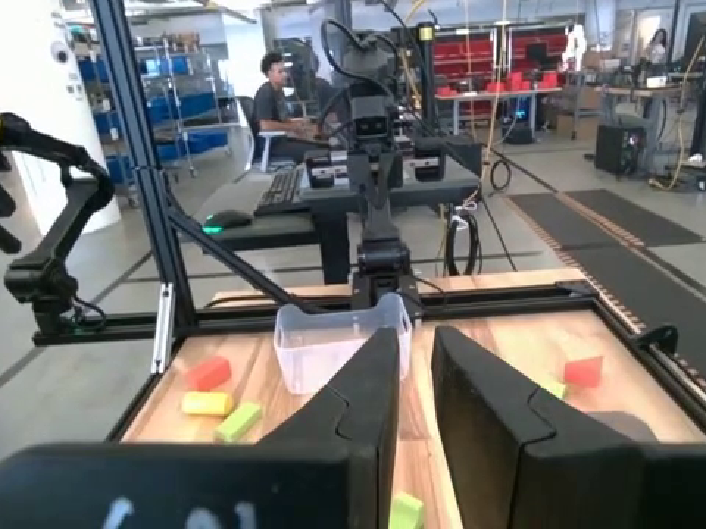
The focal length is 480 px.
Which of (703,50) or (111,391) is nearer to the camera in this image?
(111,391)

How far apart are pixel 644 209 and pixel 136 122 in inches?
157.27

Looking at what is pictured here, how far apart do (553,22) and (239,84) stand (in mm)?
3208

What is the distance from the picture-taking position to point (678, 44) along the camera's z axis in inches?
161.07

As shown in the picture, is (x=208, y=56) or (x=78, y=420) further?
(x=208, y=56)

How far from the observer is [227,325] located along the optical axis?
2.802ft

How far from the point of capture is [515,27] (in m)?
4.52

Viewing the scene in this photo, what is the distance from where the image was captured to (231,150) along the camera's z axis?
5657 millimetres

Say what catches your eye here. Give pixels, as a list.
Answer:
- seated person (280,105)

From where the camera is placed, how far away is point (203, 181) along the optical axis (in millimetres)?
4780

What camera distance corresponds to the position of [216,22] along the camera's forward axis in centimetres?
483.8

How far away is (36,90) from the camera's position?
3.40 m

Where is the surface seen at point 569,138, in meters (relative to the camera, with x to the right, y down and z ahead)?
(2.577, -1.493, 5.536)

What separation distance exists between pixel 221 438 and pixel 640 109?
5432 millimetres

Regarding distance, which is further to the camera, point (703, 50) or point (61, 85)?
point (703, 50)

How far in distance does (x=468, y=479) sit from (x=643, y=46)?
5.44 meters

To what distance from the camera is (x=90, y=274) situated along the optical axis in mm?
3266

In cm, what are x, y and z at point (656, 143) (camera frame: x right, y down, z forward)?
(287.7, -114.9, 436.7)
